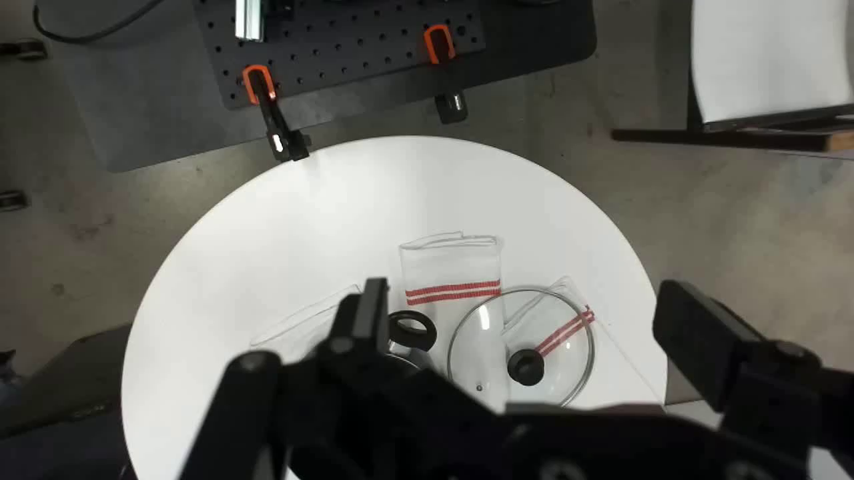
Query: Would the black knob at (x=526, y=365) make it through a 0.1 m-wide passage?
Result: Yes
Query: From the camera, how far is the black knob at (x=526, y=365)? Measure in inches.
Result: About 30.7 in from the camera.
